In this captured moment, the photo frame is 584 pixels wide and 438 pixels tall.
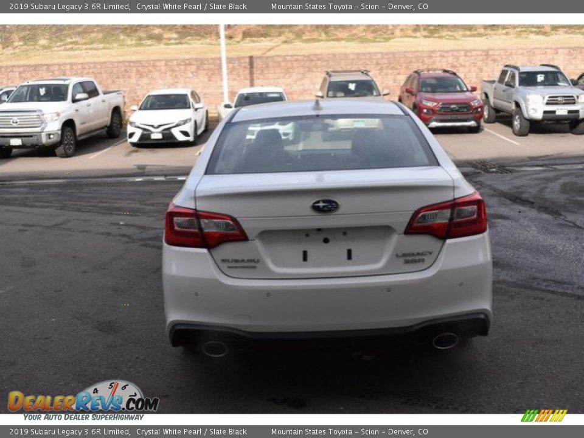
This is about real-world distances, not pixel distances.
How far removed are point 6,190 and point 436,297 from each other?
431 inches

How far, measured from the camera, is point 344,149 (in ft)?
14.8

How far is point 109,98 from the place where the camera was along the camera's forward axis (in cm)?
2083

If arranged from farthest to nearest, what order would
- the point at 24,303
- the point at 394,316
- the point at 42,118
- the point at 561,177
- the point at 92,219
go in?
the point at 42,118 → the point at 561,177 → the point at 92,219 → the point at 24,303 → the point at 394,316

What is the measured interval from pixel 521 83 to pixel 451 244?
57.5 feet

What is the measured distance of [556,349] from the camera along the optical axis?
471 centimetres

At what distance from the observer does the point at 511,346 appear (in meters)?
4.77

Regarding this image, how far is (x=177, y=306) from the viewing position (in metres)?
3.81

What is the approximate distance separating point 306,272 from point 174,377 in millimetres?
1345

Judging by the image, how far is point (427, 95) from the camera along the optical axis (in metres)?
19.9

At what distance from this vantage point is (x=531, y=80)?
1992 centimetres

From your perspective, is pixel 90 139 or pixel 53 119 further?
pixel 90 139

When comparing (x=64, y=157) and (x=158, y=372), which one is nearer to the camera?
(x=158, y=372)

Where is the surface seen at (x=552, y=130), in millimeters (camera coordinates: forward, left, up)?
(20406, -7756, 2634)

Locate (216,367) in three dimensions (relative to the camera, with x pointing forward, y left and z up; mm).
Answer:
(4605, 504, -999)

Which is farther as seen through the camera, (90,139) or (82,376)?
(90,139)

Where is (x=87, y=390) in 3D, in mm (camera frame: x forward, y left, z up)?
(4285, 1279, -1074)

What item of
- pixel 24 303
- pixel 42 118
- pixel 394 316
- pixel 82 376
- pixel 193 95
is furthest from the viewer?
pixel 193 95

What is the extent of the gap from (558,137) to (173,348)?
16427 mm

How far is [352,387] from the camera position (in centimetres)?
424

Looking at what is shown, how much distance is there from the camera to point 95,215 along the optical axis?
9961 mm

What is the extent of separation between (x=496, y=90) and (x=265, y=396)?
757 inches

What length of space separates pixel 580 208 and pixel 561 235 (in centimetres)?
176
